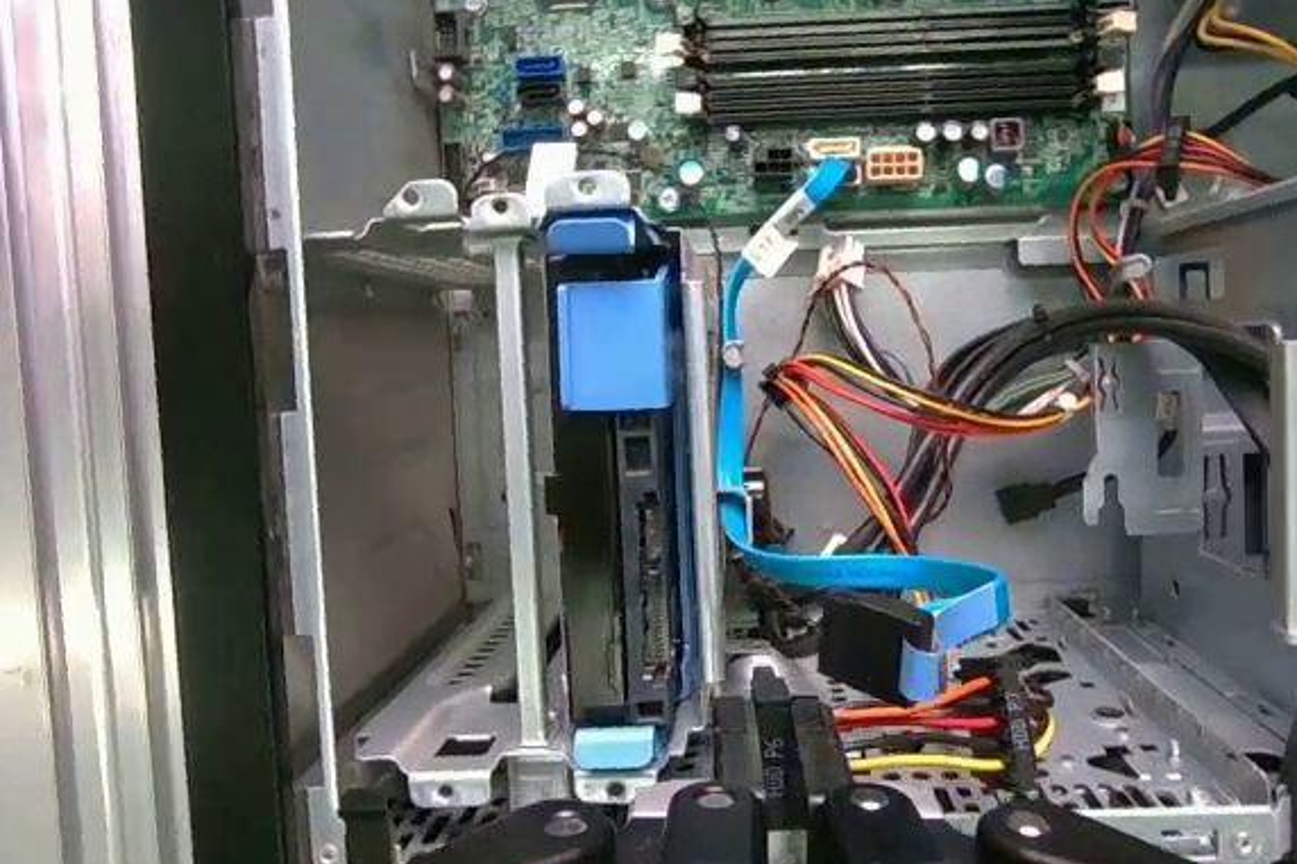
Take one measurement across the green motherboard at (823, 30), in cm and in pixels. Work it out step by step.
True size: about 22.6 cm
Edges: (438, 30), (1094, 30)
Size in the image = 1094 - 438 = 656 px
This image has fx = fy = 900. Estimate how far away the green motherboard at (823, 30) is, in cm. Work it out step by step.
Distance from the camera = focal length * true size / size in the image = 900 * 22.6 / 656 = 31.0 cm
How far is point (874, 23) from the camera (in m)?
0.31
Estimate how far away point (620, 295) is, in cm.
18.2
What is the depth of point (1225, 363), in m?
0.24
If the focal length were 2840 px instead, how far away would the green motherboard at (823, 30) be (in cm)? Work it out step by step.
Distance from the camera = focal length * true size / size in the image = 2840 * 22.6 / 656 = 97.8 cm
